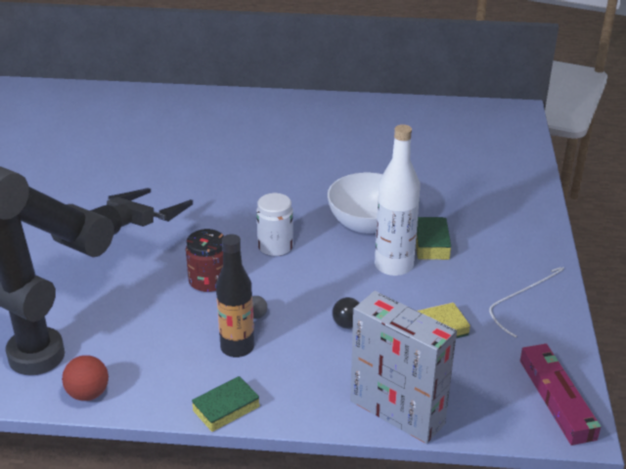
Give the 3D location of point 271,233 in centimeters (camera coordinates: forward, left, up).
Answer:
(183.3, 8.0, 0.3)

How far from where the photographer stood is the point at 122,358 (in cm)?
163.6

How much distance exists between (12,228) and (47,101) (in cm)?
102.6

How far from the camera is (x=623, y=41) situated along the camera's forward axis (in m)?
4.145

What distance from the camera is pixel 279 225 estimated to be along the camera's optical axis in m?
1.823

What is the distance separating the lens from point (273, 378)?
5.239ft

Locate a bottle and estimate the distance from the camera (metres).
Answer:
(235, 302), 1.565 metres

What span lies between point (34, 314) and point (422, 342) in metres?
0.629

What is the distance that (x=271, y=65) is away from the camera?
7.934 ft

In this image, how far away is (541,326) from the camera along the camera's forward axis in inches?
67.14

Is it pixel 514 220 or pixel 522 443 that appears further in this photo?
pixel 514 220

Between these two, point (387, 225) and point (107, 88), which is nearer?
point (387, 225)

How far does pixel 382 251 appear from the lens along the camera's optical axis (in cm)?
180.4

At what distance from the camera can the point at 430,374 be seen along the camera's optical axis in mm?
1396

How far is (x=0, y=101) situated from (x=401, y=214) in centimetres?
119.1

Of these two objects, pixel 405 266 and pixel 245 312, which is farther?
pixel 405 266

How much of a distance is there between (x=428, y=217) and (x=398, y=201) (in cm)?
21.3

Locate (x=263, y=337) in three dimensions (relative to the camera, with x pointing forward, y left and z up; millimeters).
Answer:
(1680, 87, -183)
